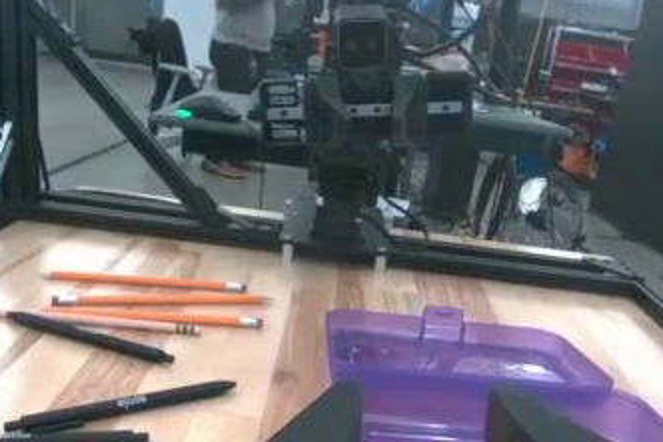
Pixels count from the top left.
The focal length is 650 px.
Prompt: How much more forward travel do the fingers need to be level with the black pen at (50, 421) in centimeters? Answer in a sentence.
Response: The black pen at (50, 421) is 23.8 cm ahead.

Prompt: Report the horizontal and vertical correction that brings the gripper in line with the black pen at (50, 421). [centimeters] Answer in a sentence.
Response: I'd say 20.0 cm to the left and 14.9 cm down.

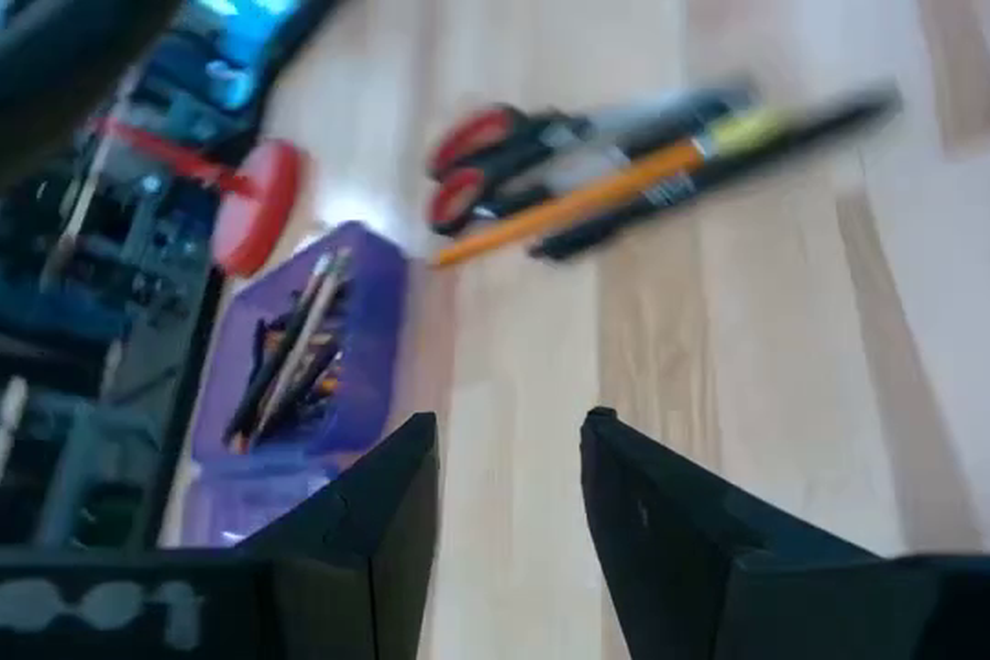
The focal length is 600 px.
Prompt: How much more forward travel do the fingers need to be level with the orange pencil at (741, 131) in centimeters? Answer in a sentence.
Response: The orange pencil at (741, 131) is 13.3 cm ahead.

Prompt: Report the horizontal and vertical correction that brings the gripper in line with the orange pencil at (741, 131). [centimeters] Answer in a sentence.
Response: I'd say 9.3 cm to the right and 5.2 cm up.

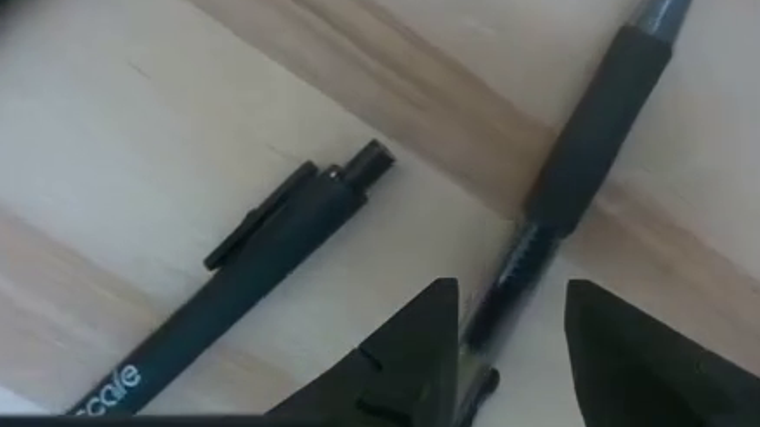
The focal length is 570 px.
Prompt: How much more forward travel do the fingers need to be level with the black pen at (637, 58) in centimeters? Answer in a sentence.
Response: The black pen at (637, 58) is 1.4 cm ahead.

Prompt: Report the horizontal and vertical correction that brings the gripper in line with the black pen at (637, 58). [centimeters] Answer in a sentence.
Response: I'd say 2.3 cm to the right and 4.4 cm up.

